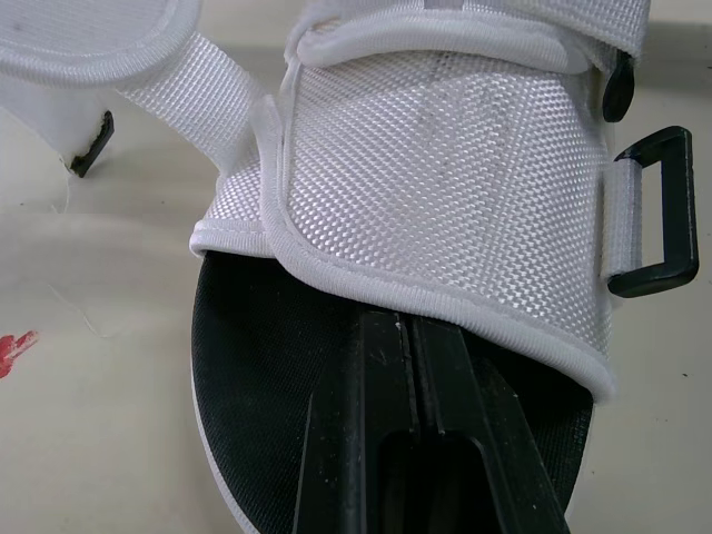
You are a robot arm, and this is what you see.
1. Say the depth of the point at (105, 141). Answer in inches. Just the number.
6.5
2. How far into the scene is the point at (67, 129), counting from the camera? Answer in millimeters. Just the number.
147
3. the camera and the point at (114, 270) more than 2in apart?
Yes.
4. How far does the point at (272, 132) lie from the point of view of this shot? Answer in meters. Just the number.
0.109
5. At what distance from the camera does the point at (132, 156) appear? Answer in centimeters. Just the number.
16.7
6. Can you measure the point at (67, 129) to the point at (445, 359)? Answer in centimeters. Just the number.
15.1
